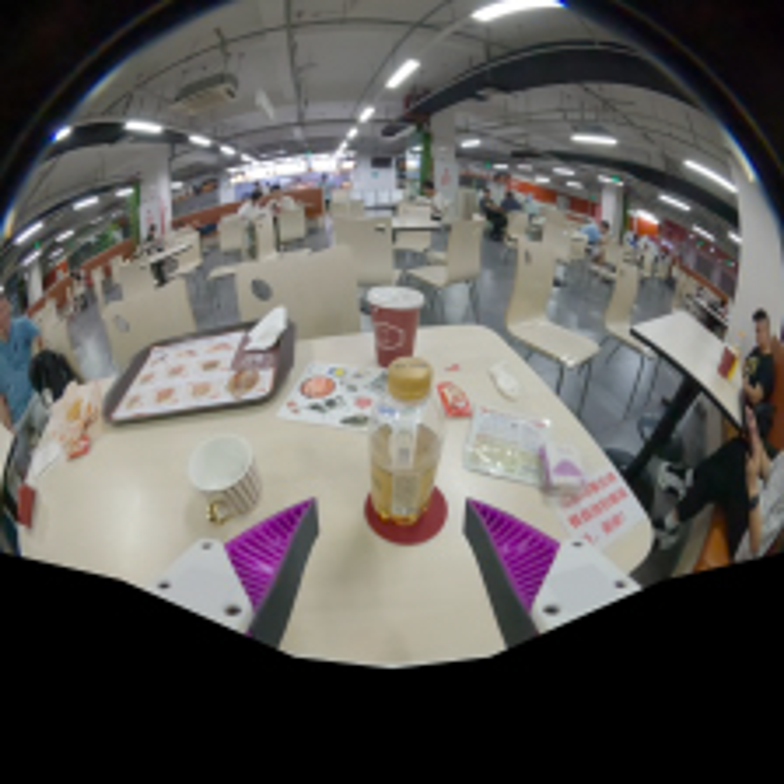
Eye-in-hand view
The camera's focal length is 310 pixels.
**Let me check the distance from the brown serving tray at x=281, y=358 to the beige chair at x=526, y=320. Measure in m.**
It's about 1.330 m.

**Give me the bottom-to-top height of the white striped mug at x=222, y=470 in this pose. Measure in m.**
Its top is 0.057 m up.

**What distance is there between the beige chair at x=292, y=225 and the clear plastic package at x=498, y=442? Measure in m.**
I get 3.866 m.

